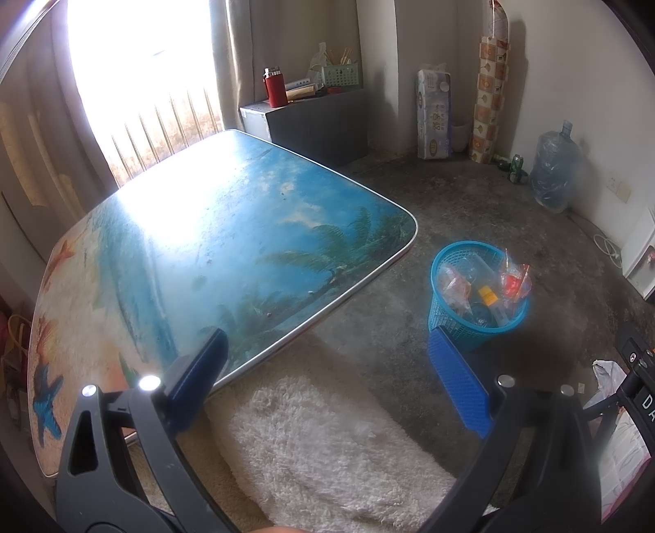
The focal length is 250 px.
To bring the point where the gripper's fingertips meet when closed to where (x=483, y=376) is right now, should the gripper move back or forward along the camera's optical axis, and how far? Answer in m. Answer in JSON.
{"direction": "back", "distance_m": 0.065}

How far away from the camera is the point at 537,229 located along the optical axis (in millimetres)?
869

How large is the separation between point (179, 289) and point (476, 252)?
0.635 metres

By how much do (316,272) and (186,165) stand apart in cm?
41.1

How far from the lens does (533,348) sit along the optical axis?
54.9cm

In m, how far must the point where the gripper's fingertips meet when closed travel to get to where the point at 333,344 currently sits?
0.570

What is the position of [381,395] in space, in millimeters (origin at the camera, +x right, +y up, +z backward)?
(129, -332, -559)

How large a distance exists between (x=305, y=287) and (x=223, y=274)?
82 mm

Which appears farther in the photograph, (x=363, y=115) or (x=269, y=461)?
(x=363, y=115)

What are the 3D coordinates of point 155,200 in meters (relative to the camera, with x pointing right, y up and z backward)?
(-0.299, 0.105, -0.348)

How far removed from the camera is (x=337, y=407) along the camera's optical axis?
157 mm

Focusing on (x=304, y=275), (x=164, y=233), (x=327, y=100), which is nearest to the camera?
(x=304, y=275)

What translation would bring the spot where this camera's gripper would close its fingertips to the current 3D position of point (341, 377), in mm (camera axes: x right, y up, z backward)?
(9, -55, -52)

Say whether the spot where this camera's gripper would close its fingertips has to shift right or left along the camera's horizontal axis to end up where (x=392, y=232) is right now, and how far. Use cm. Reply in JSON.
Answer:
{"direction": "right", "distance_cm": 6.1}

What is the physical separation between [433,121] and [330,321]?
1.161 m

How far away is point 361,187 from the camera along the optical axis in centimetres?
29.2

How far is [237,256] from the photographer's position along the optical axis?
237 mm

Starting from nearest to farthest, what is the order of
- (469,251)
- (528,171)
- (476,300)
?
(476,300), (469,251), (528,171)

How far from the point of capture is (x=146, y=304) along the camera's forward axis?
8.03 inches

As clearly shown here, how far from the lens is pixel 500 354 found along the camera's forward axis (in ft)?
1.860

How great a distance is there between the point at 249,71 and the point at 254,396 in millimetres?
1352

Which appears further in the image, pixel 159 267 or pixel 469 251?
pixel 469 251

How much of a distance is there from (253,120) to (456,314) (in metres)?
1.136

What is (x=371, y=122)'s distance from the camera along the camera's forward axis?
1337 mm

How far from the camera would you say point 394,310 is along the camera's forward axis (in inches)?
28.25

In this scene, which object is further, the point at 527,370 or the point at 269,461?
the point at 527,370

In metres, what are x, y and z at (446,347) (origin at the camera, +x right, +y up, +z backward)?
(0.046, -0.034, -0.088)
